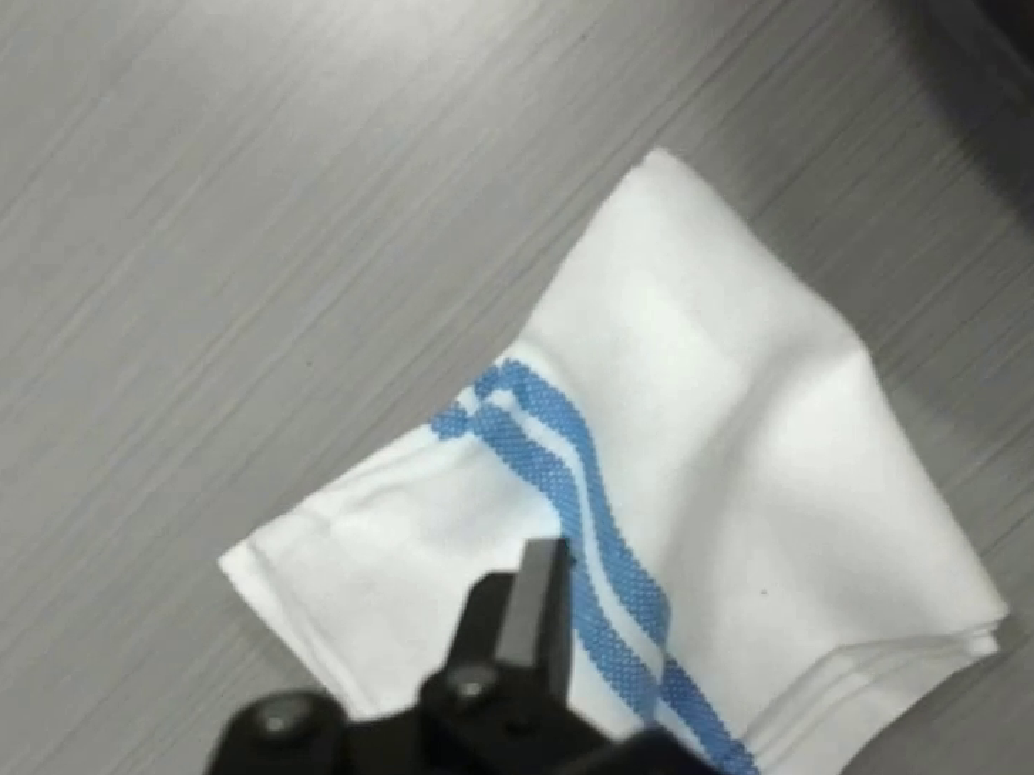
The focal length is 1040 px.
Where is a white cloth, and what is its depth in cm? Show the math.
Location: (677, 434)
Edge pixels: (474, 385), (837, 772)
Span in the image = √((837 - 474)² + (772 - 385)²) = 531 px
Real span ≈ 13.8 cm
Distance = focal length × real span / span in the image = 1040 × 13.8 / 531 = 27.0 cm
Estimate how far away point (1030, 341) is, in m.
0.267
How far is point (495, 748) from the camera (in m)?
0.104
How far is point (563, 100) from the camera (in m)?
0.258
